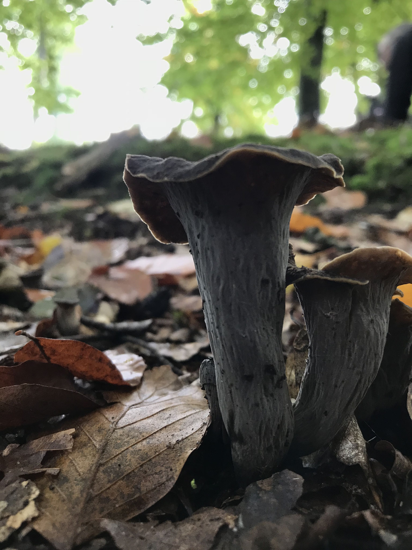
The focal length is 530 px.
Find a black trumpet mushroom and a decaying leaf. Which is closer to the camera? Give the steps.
Black trumpet mushroom: at (239, 273), depth ≈ 13.8 cm
Decaying leaf: at (73, 358), depth ≈ 16.9 cm
Compare the depths: 13.8 < 16.9
Closer: black trumpet mushroom
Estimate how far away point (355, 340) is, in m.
0.143
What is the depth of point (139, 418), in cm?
15.9
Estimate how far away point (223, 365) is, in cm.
14.2
